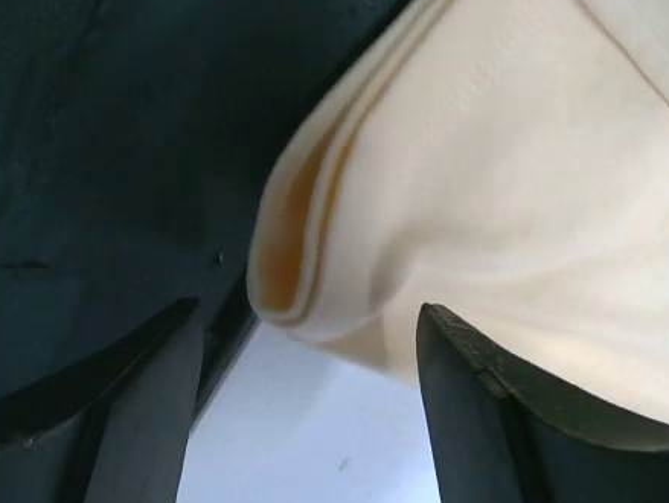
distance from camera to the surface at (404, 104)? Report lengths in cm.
14.6 cm
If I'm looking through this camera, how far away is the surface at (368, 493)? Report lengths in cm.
21.9 cm
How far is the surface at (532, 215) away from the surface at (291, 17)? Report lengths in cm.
8.6 cm
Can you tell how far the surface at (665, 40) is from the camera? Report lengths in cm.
14.9 cm
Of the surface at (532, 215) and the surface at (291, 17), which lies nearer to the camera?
the surface at (291, 17)
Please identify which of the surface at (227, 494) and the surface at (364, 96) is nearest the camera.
the surface at (364, 96)
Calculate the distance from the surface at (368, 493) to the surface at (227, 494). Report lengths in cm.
5.1 cm
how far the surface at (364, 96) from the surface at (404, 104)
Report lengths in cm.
1.1 cm
